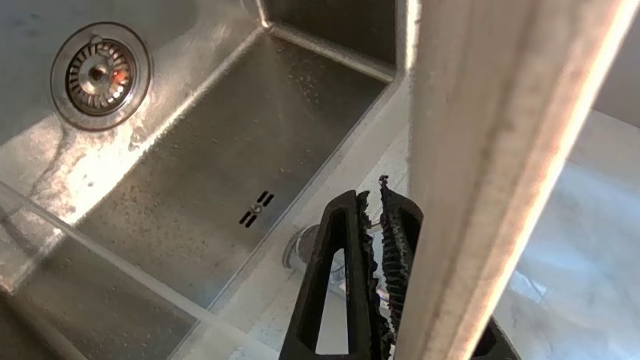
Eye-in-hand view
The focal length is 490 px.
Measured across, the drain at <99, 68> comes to 10.7 cm.
